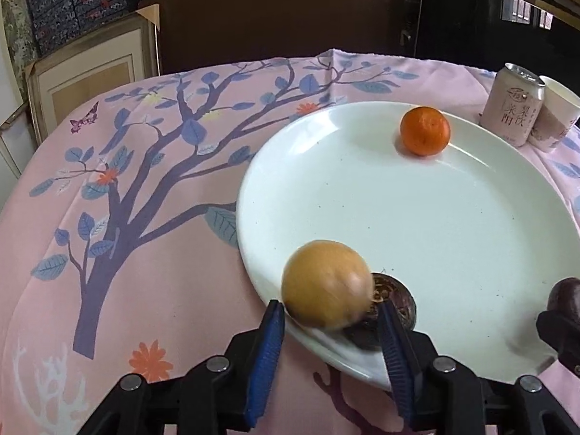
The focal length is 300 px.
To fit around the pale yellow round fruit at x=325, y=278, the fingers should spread 0.036 m.
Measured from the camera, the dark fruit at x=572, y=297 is 0.112 m away.
